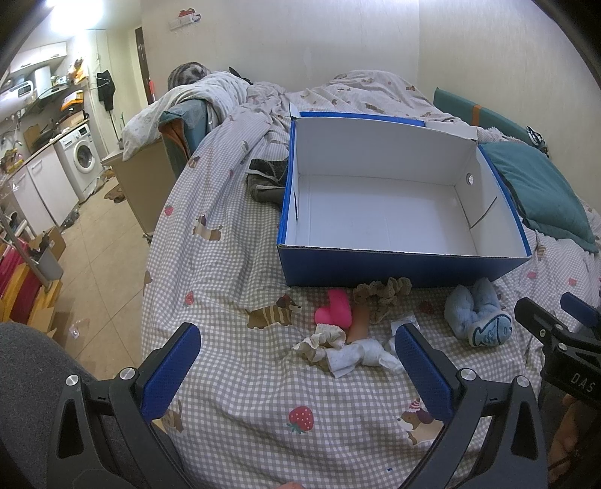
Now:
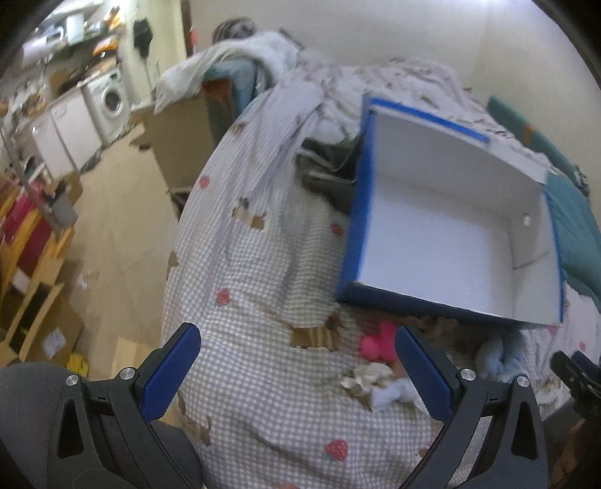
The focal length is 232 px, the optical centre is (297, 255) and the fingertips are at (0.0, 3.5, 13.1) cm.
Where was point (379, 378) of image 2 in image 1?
[329, 338]
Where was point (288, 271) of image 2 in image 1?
[243, 268]
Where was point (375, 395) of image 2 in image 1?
[332, 358]
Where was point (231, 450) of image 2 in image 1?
[202, 432]
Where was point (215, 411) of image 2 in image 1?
[184, 393]
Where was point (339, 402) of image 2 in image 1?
[295, 369]
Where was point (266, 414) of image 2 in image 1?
[229, 390]
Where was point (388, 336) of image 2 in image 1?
[338, 304]
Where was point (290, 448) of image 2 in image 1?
[254, 420]
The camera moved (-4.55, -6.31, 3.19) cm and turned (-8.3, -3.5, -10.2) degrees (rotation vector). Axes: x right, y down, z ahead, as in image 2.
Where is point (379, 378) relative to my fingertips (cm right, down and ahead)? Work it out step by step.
Match in image 1: (329, 338)
Lens distortion: too large to triangulate
Estimated depth ~ 19.0 cm
Right of the camera ~ 7.8 cm
Down from the camera ~ 11.8 cm
From the fingertips = (right, down, depth) - fingertips = (7.8, 11.8, 19.0) - (0.0, 3.5, 13.1) = (7.8, 8.3, 5.9) cm
Would closing now pinch that exact spot? no
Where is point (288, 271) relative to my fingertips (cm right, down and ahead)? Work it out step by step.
Match in image 1: (243, 268)
Lens distortion: small
Without the rotation = (243, 268) rotated by (8.3, 3.5, 10.2) degrees = (259, 226)
Shift in y = 226 - 271 = -45 px
Pixels from centre = 226 - 255 = -29 px
Depth = (focal length * move down - pixels from centre * move ahead) / shift = (232 * (-6.31) - (-29) * 3.19) / (-45) = (-1463.92 - (-92.51)) / (-45) = -1371.41 / (-45) = 30.5 cm
Right of the camera = (x - centre x) * depth / focal length = (288 - 297) * 30.5 / 232 = -1.2 cm
Down from the camera = (y - centre y) * depth / focal length = (271 - 255) * 30.5 / 232 = 2.1 cm
From the fingertips = (right, down, depth) - fingertips = (-1.2, 2.1, 30.5) - (0.0, 3.5, 13.1) = (-1.2, -1.4, 17.4) cm
Would closing now pinch that exact spot? no
